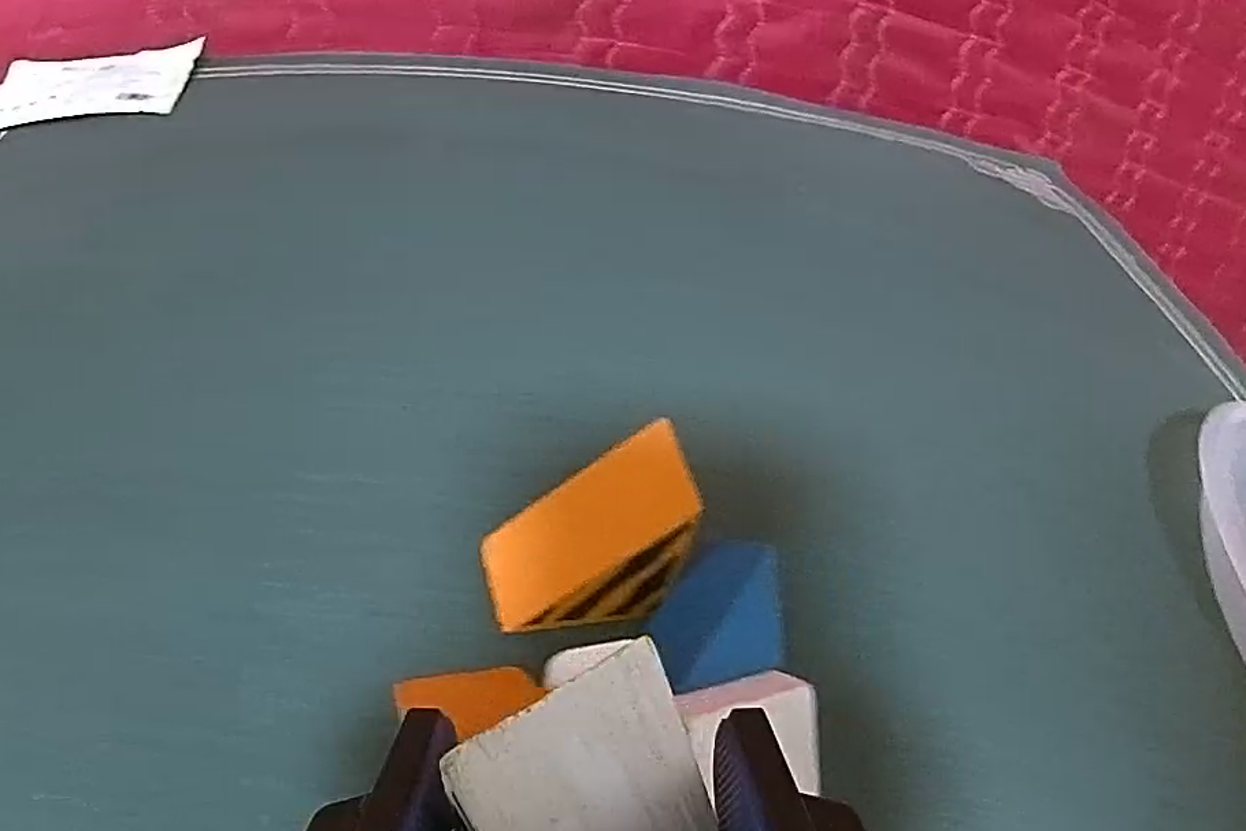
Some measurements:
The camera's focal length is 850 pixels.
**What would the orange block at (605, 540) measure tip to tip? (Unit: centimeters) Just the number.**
5.8

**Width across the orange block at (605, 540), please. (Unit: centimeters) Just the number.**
3.7

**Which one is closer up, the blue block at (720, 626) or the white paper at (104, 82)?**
blue block

